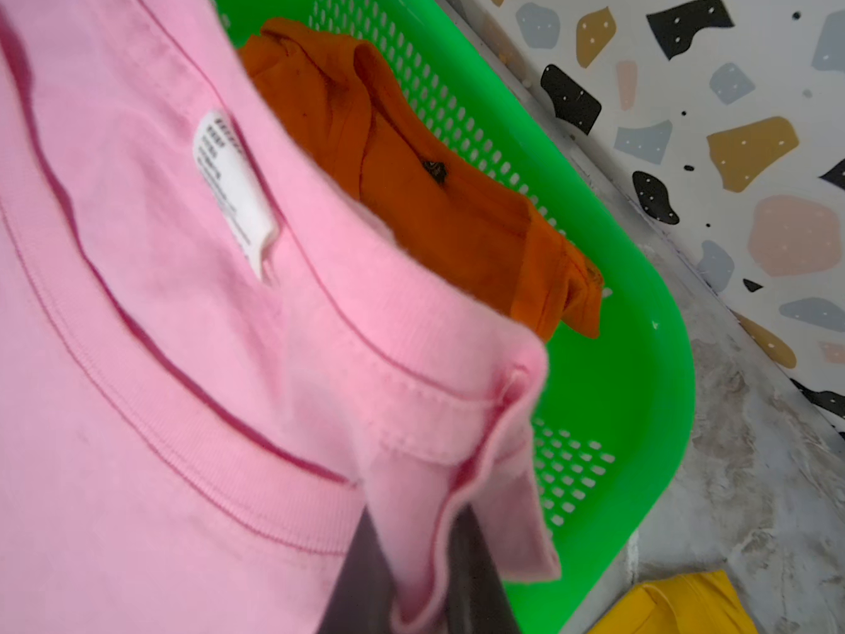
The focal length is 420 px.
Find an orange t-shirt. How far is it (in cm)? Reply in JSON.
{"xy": [464, 224], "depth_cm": 24.4}
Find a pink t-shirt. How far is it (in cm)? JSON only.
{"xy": [120, 426], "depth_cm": 11.1}
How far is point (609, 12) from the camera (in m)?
0.277
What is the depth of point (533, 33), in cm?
32.9
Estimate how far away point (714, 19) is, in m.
0.237
